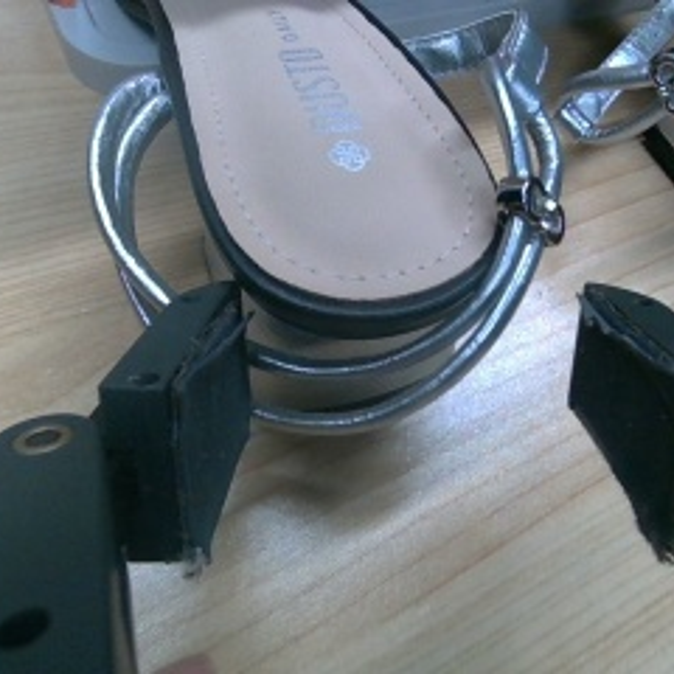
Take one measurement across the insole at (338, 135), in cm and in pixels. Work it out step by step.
Actual size ≈ 4.9 cm
Edges: (202, 168), (448, 109)
Size in pixels = √((448 − 202)² + (168 − 109)²) = 253 px
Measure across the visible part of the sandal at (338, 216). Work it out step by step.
Actual size ≈ 7.6 cm
Edges: (96, 216), (560, 216)
Size in pixels = 560 − 96 = 464 px
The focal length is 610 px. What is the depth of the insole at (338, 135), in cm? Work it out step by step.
Depth = focal length × actual size / size in pixels = 610 × 4.9 / 253 = 11.8 cm
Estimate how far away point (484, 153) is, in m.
0.188
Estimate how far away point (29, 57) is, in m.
0.176
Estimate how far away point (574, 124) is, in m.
0.168
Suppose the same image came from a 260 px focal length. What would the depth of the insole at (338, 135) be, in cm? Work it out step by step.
Depth = focal length × actual size / size in pixels = 260 × 4.9 / 253 = 5.0 cm
